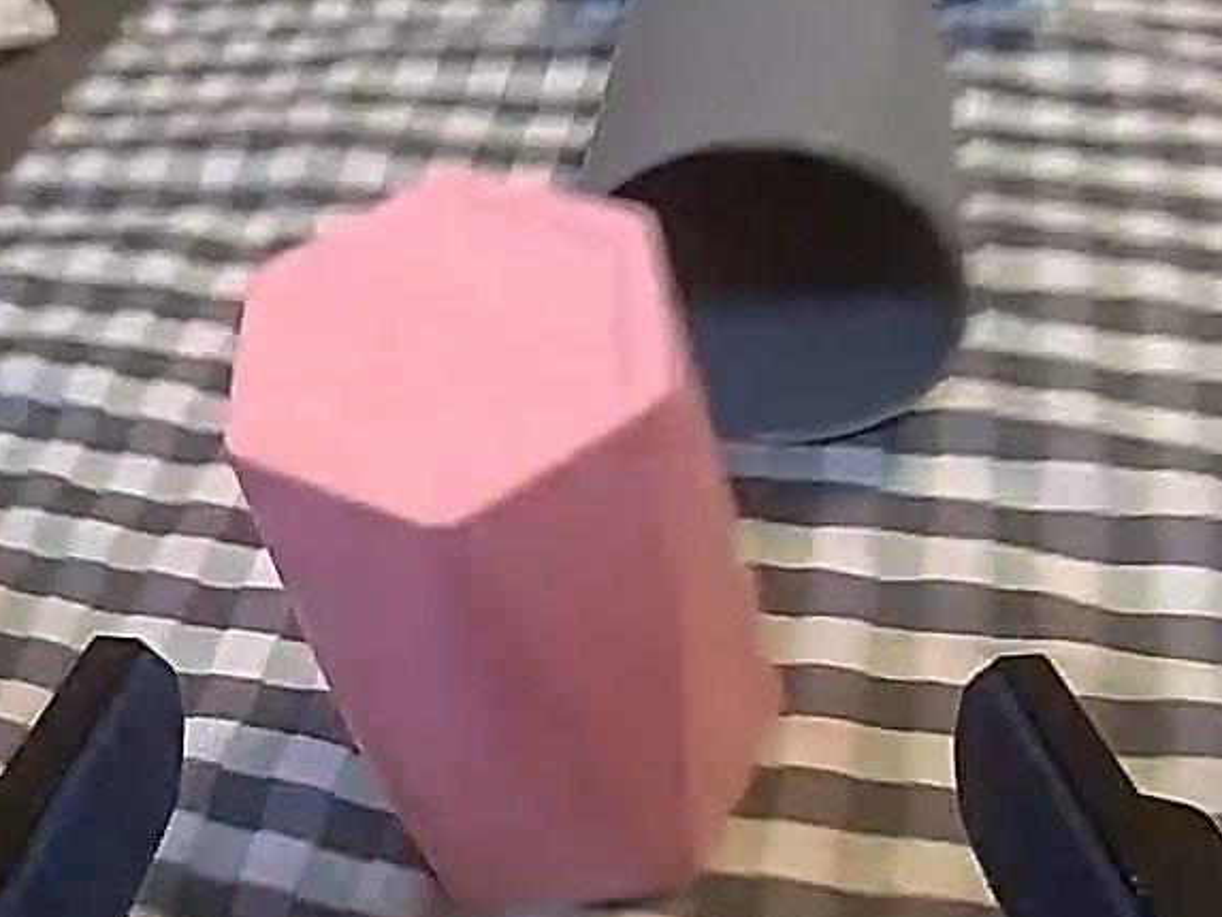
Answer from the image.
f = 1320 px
<question>Comparing closeness to the camera, which of these claims is accurate: the grey cup located at (781, 92) is nearer or the pink hexagonal cup located at (472, 448) is nearer?</question>
<answer>The pink hexagonal cup is nearer</answer>
<question>If the grey cup located at (781, 92) were picked up and set down right beside the pink hexagonal cup located at (472, 448), would it have moved mostly away from the camera or toward the camera?</question>
<answer>Toward the camera</answer>
<question>If a sheet slid horizontally across the camera's lens and covered the grey cup located at (781, 92) before the pink hexagonal cup located at (472, 448), which side did it come in from, right or left?</question>
<answer>Right</answer>
<question>Is the grey cup located at (781, 92) the wrong answer to 'which is more to the left in this image, the grey cup located at (781, 92) or the pink hexagonal cup located at (472, 448)?'</question>
<answer>Yes</answer>
<question>Scanning this photo from bottom to top, which of the grey cup located at (781, 92) or the pink hexagonal cup located at (472, 448) do you reach last?</question>
<answer>The grey cup</answer>
